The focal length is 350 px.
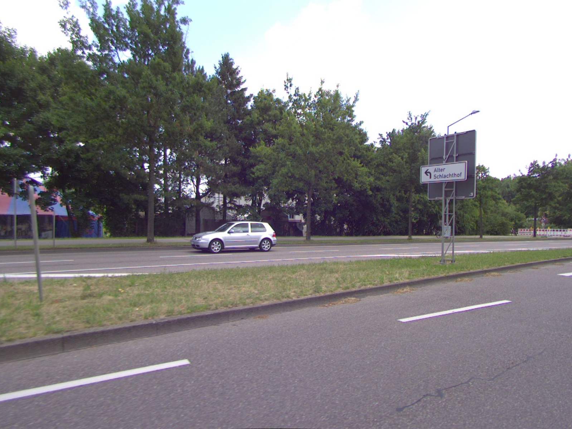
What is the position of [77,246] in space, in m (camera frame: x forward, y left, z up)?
(15.10, 9.07, -1.32)

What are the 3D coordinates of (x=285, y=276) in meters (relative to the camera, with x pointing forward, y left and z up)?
(7.24, 0.01, -1.22)

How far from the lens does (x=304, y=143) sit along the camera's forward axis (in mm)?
21839

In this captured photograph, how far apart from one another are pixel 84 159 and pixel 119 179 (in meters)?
5.88

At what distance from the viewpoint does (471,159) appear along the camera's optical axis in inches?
424

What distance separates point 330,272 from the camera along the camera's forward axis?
794cm

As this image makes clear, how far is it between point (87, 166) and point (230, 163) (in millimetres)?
10749

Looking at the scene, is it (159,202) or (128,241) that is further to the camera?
(159,202)

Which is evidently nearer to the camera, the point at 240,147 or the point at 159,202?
the point at 159,202

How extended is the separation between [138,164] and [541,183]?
39854mm

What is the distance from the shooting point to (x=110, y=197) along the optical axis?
2797cm

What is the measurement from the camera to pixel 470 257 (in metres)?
10.9

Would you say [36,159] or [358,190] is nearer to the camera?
[36,159]

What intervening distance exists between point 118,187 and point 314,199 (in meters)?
16.4

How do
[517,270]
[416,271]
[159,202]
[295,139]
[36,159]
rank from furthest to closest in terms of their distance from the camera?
[159,202] > [36,159] > [295,139] > [517,270] > [416,271]

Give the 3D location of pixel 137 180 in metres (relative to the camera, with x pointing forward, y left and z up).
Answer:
(27.04, 11.58, 2.54)

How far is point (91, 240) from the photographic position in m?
17.1

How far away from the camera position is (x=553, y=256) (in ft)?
43.1

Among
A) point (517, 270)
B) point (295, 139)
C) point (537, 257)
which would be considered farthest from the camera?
point (295, 139)

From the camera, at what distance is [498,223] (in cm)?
5020

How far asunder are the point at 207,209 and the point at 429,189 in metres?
24.1

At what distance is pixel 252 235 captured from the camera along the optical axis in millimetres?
16560

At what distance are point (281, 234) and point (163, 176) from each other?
1844 cm
